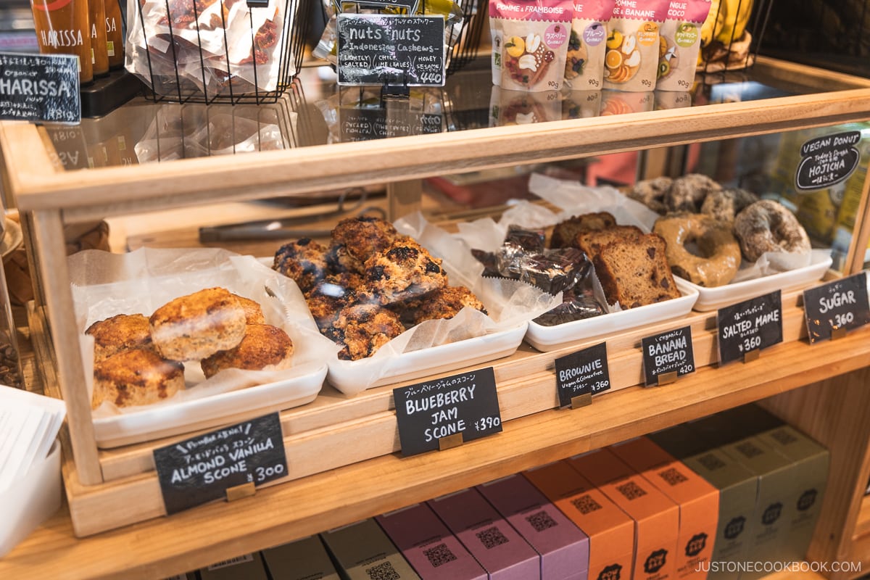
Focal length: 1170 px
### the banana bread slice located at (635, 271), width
About 8.0 cm

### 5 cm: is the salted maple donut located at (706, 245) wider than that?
Yes

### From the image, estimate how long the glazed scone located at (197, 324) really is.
About 7.2 cm

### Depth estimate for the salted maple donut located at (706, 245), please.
About 116.5 cm

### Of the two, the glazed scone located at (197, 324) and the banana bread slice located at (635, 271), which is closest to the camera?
The glazed scone

